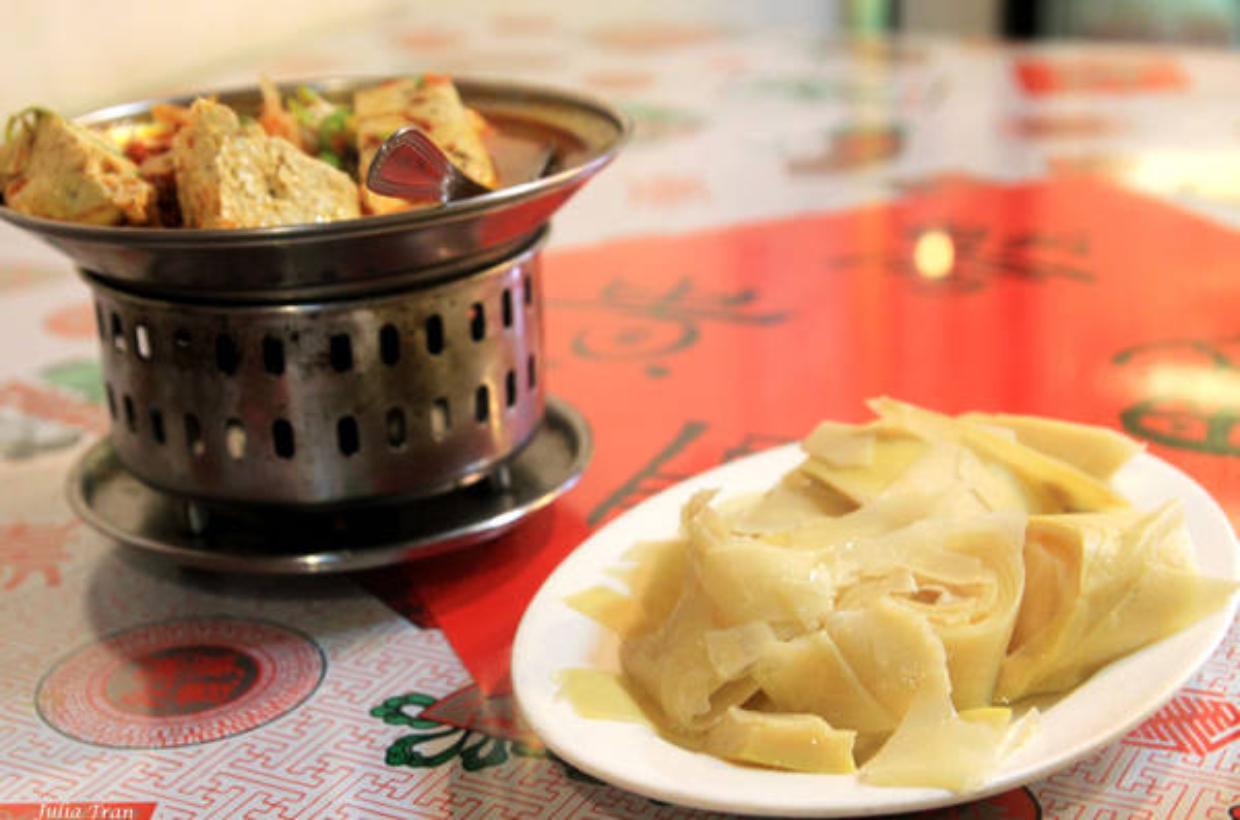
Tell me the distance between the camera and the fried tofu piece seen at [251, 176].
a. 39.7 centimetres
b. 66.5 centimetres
b. 66.5 centimetres

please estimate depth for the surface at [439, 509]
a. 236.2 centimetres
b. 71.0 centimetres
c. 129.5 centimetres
b. 71.0 centimetres

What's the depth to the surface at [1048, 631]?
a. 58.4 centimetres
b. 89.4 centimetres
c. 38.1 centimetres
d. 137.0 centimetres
a. 58.4 centimetres

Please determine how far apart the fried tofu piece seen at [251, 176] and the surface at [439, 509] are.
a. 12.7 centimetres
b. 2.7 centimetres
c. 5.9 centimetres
a. 12.7 centimetres

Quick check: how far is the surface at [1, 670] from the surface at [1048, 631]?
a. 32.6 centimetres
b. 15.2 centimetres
a. 32.6 centimetres

